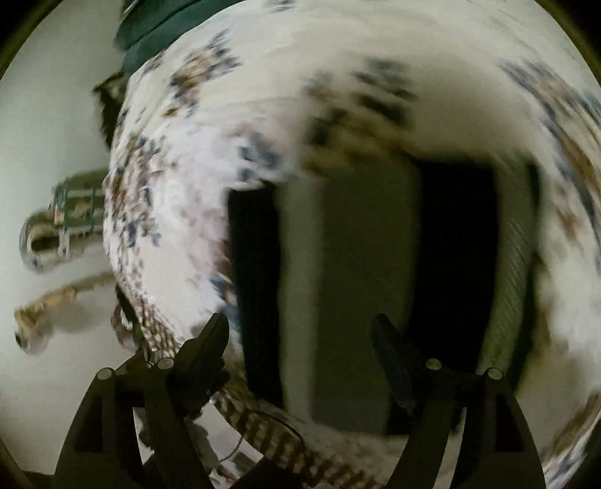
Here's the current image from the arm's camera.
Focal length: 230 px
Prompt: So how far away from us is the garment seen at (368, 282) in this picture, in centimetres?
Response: 19.2 cm

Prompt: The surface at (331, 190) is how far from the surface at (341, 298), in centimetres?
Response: 9.7 cm

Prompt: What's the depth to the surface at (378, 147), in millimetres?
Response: 172 mm

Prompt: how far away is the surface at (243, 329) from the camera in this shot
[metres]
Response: 0.278 m

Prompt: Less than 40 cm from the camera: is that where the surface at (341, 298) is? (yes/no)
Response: Yes

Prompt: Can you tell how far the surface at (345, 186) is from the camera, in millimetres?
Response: 191 mm

